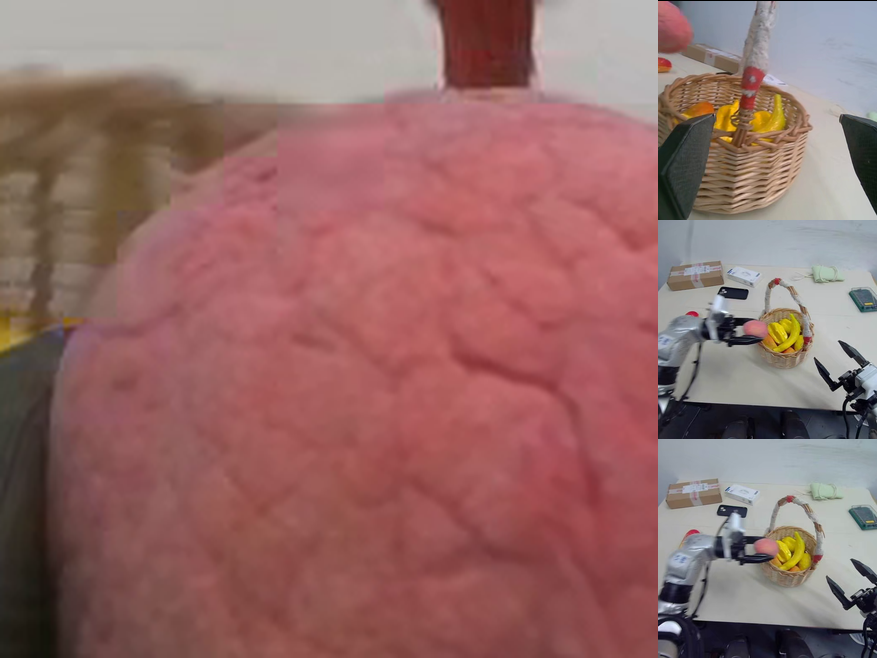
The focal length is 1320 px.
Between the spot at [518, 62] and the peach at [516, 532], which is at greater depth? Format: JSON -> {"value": "spot at [518, 62]"}
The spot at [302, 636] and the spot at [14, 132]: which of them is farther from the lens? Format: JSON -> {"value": "spot at [14, 132]"}
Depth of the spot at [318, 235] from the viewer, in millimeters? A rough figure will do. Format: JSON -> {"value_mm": 71}
